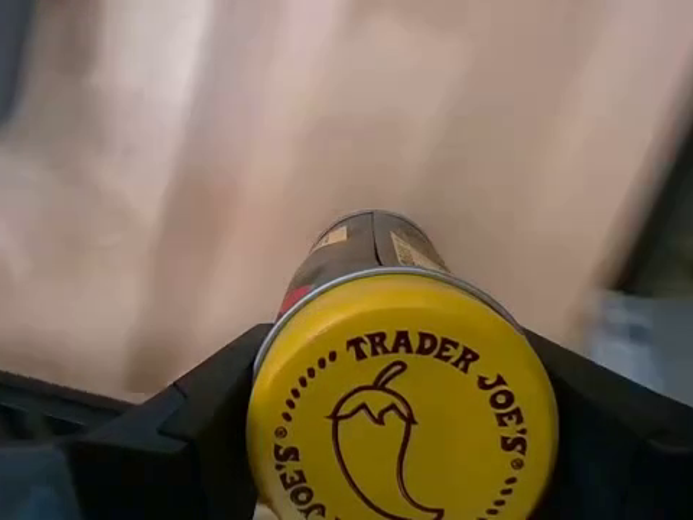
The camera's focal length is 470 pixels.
- How far is point column 5, row 331 to point column 64, row 431? Use cm. Answer in a sentence.
- Point column 64, row 431 lies at a distance from point column 5, row 331 of about 5.0 centimetres.
- Say the depth of the yellow-topped spice jar at column 399, row 412. Use cm. Answer in a sentence.
- The distance between the lens and the yellow-topped spice jar at column 399, row 412 is 6.8 centimetres.
- Along the viewing direction, how far away is point column 87, row 421? Use cm. Answer in a sentence.
- From the lens, point column 87, row 421 is about 18.0 centimetres away.
- What distance is point column 64, row 431 from the camera at? Use cm. Answer in a sentence.
- Measured from the camera, point column 64, row 431 is 17.6 centimetres away.
- Between point column 536, row 491 and point column 5, row 331, how much farther out is the latter? Use cm. Answer in a sentence.
- How much farther point column 5, row 331 is than point column 536, row 491 from the camera: 11.7 centimetres.
